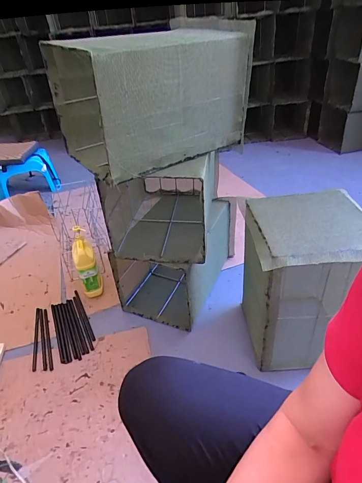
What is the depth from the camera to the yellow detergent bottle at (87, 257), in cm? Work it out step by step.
Opposite edges: (75, 226), (95, 297)
Real size across the line of sight ≈ 27.8 cm
Apparent size = sqrt((95 - 75)^2 + (297 - 226)^2) = 74 px
Focal length ≈ 320 px
Distance from the camera = focal length * real size / apparent size = 320 * 27.8 / 74 = 120.2 cm
